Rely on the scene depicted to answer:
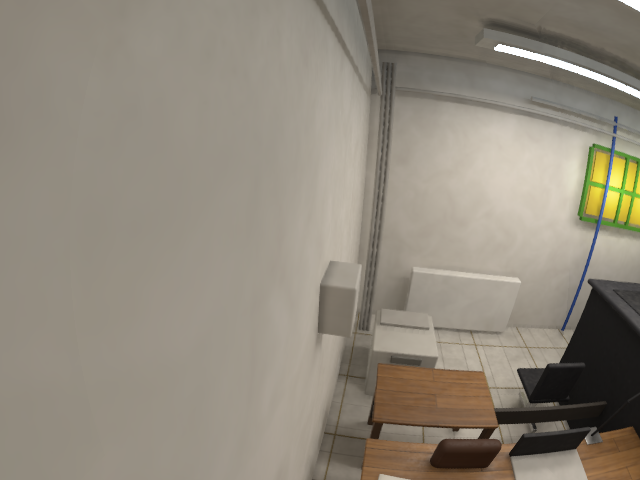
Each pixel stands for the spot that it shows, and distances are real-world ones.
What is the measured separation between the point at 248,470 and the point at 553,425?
11.019 feet

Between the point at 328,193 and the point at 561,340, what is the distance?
452.8 cm

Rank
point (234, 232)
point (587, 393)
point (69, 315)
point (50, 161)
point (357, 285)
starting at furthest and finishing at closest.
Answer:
point (587, 393) > point (357, 285) > point (234, 232) > point (69, 315) > point (50, 161)

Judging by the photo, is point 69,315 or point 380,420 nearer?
point 69,315

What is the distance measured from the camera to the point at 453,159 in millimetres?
3453

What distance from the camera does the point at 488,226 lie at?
3.617 m

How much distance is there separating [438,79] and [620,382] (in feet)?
11.881

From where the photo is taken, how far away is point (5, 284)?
121 millimetres

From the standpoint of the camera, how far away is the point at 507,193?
3.429 m

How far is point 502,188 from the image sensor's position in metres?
3.425

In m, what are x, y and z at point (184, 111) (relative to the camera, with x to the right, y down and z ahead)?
(-0.138, -0.131, 0.287)

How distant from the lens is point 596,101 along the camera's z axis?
2722mm

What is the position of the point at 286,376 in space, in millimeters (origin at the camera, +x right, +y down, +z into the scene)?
(-97, 396, 862)

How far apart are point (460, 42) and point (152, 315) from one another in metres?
3.311

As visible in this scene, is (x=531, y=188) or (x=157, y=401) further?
(x=531, y=188)

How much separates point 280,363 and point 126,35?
2.531ft

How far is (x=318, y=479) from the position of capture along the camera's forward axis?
79.07 inches

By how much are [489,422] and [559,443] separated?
0.540 metres

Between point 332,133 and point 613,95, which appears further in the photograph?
point 613,95

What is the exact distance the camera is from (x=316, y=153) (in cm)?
93.0

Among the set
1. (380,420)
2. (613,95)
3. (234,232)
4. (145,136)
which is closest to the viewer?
(145,136)

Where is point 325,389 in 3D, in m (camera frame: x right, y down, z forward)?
(0.038, 1.040, 2.051)

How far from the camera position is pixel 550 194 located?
329.1 cm
